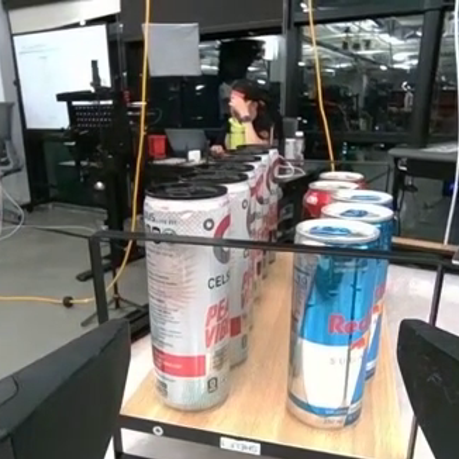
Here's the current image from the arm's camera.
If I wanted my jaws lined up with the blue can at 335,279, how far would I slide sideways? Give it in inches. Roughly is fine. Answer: Right: 2 inches.
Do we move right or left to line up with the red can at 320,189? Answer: Right.
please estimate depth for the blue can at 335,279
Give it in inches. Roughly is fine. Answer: 11 inches.
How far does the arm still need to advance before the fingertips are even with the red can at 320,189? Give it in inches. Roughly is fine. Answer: 15 inches.
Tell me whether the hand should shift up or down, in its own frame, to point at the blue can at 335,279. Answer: Down.
